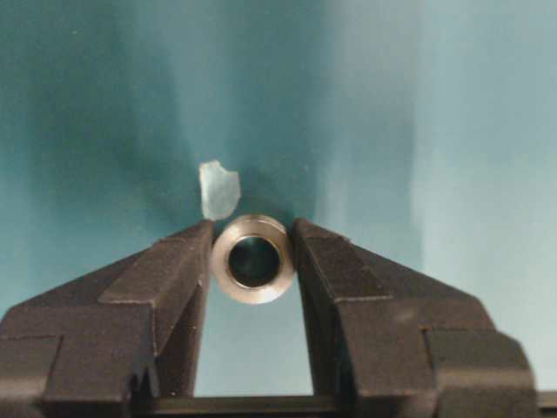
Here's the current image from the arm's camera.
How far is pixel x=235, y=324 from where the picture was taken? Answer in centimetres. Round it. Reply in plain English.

Pixel x=235, y=324 appears at a camera distance of 15 centimetres.

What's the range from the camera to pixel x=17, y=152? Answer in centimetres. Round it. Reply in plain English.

Pixel x=17, y=152 sits 14 centimetres from the camera.

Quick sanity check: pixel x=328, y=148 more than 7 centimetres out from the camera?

Yes.

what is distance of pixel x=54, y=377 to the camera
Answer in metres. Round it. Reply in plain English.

The camera is separated from pixel x=54, y=377 by 0.07 metres.

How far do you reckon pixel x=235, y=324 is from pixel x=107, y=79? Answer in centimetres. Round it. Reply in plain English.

As the crow flies, pixel x=235, y=324 to pixel x=107, y=79 is 7 centimetres.

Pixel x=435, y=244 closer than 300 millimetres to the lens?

Yes.

